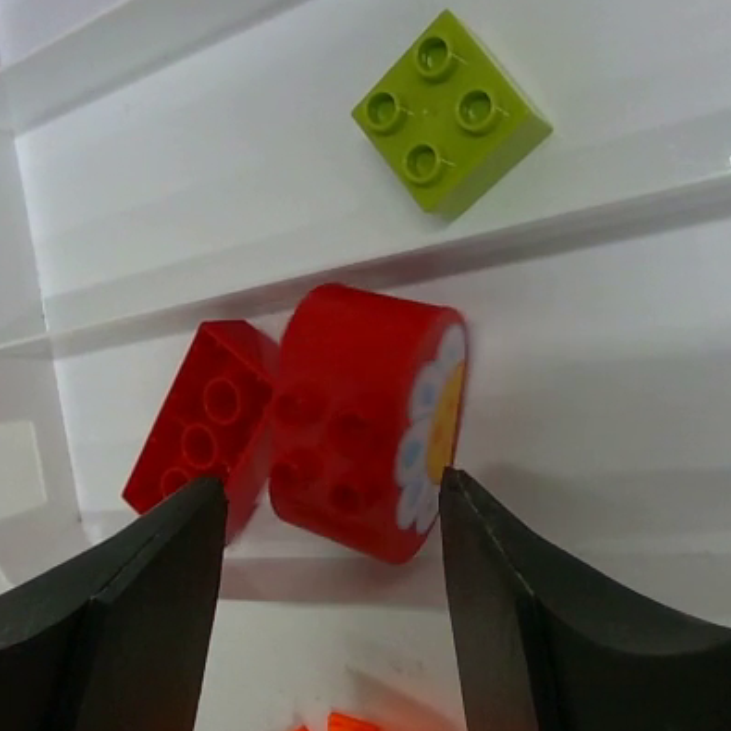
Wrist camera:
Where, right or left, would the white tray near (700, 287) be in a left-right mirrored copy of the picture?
Left.
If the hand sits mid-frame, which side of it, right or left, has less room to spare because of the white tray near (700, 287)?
Right.
